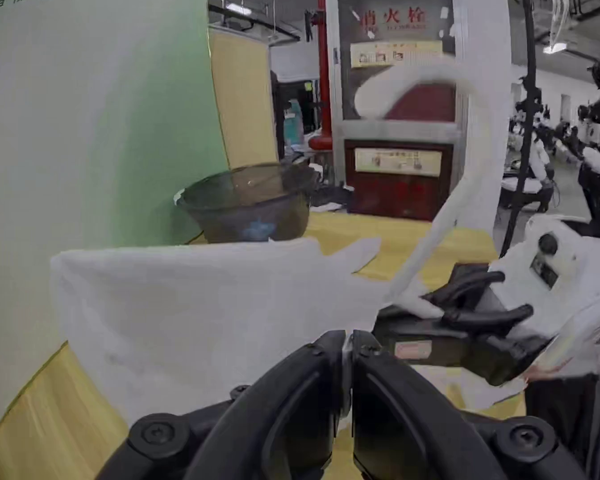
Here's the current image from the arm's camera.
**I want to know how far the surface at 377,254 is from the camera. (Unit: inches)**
21.3 inches

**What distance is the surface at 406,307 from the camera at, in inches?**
4.8 inches

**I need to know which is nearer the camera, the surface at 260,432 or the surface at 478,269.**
The surface at 260,432

